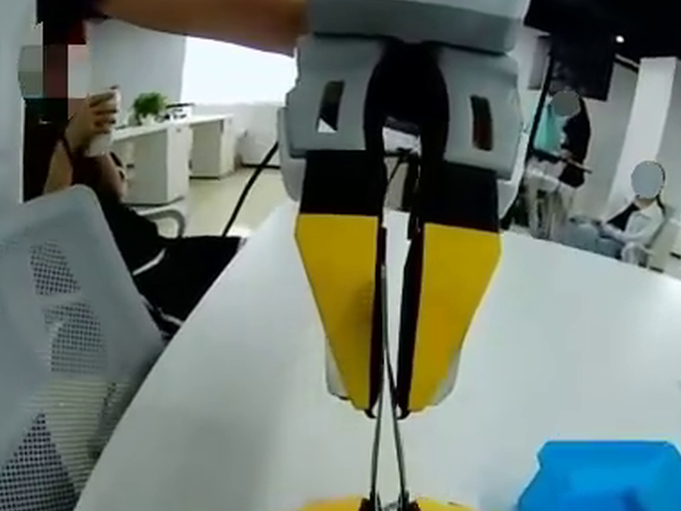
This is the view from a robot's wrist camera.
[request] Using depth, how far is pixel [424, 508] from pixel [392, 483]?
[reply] approx. 0.133 m
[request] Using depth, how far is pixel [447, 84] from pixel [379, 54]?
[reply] approx. 0.026 m
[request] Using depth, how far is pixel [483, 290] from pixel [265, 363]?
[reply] approx. 0.245 m
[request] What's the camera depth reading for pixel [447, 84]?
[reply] approx. 0.115 m
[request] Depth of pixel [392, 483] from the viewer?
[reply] approx. 0.200 m
